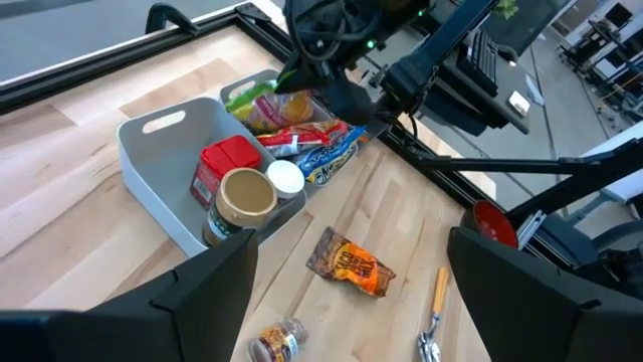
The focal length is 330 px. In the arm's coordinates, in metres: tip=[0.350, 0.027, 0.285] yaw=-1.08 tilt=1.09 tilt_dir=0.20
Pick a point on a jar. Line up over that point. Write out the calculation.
Jar: pixel (244, 196)
Going straight down, the gripper lands: below the picture
Error right in the picture ~ -0.001 m
Error up in the picture ~ 0.136 m
Picture right, in the arm's axes = (cos(yaw), sin(yaw)) = (cos(-1.08), sin(-1.08)) = (0.471, -0.882)
Picture up, in the arm's axes = (-sin(yaw), cos(yaw)) = (0.882, 0.471)
Move = error right * picture right + error up * picture up = -0.001 * (0.471, -0.882) + 0.136 * (0.882, 0.471) = (0.119, 0.065) m
New position = tip + move = (0.350, 0.027) + (0.119, 0.065) = (0.469, 0.092) m
Length of the move = sqrt(0.119**2 + 0.065**2) = 0.136 m
Lined up before moving (within 0.02 m)? 0.136 >= 0.02, so no
